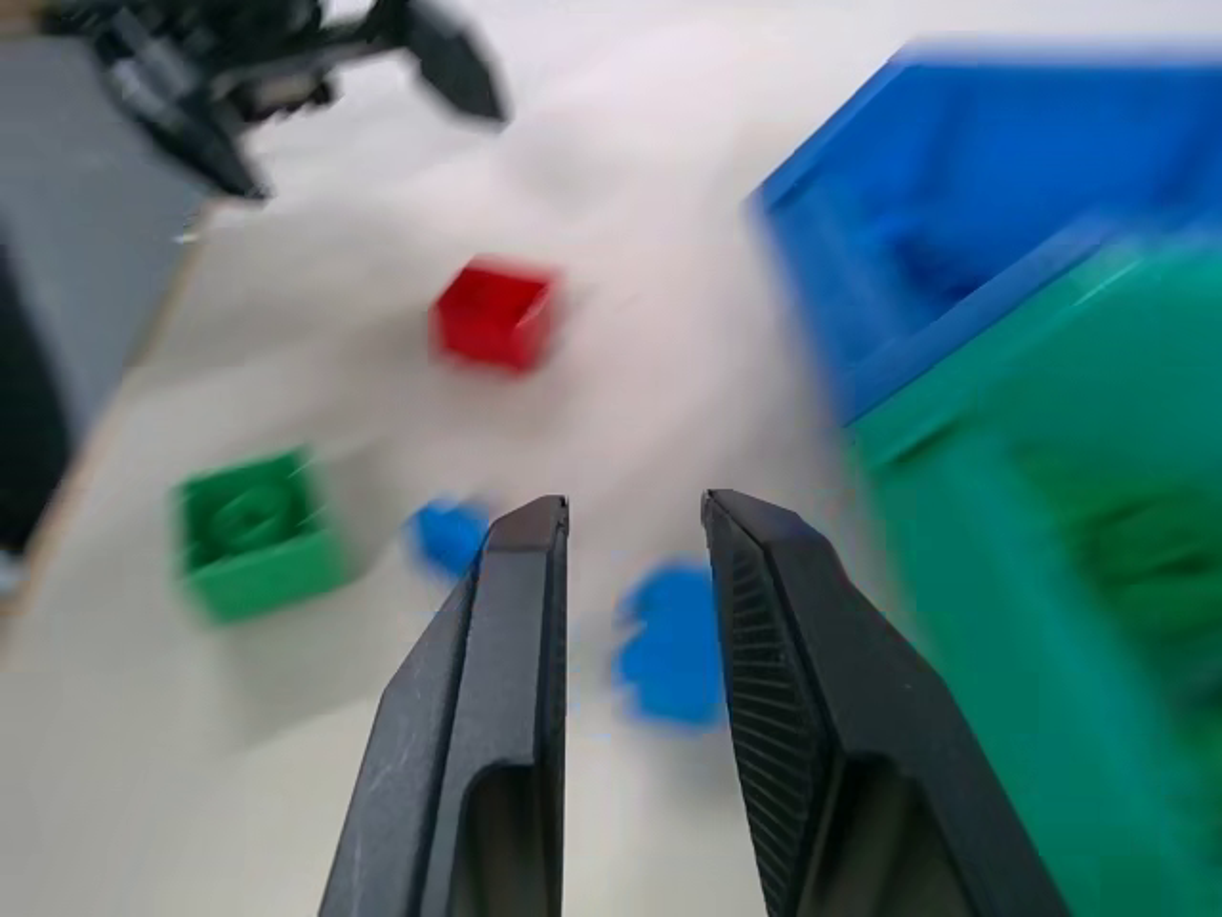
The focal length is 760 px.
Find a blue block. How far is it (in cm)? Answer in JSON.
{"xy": [913, 214], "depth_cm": 25.2}
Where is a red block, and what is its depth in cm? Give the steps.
Position in the image: (493, 316)
Edges: (438, 301), (552, 326)
Span in pixels = √((552 - 438)² + (326 - 301)²) = 117 px
Actual span ≈ 3.5 cm
Distance from the camera = focal length × actual span / span in pixels = 760 × 3.5 / 117 = 22.7 cm
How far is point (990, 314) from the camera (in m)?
0.158
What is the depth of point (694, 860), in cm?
13.4
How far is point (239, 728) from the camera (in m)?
0.160
